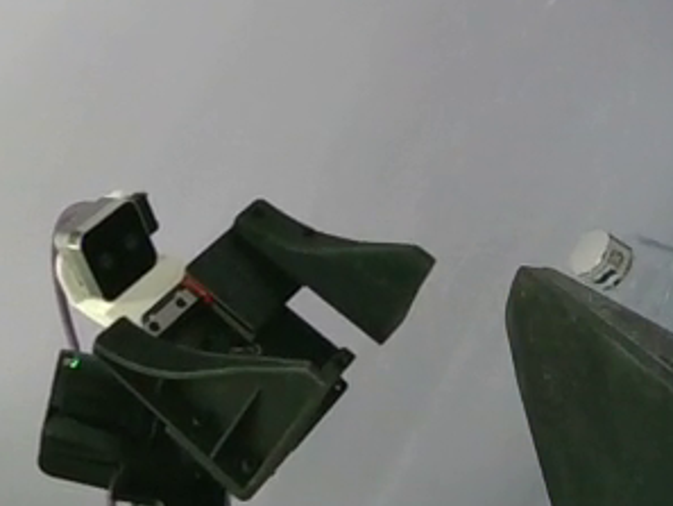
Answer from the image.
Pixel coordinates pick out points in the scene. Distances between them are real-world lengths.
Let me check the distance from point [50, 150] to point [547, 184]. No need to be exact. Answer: 50 cm
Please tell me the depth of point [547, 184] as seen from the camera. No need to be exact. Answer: 102 cm
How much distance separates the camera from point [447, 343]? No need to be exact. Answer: 102 cm
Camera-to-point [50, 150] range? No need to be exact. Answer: 86 cm
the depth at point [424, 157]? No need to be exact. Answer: 97 cm
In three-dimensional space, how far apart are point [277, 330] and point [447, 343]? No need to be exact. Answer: 54 cm
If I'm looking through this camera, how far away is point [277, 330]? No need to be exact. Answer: 51 cm
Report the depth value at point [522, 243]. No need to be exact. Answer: 102 cm
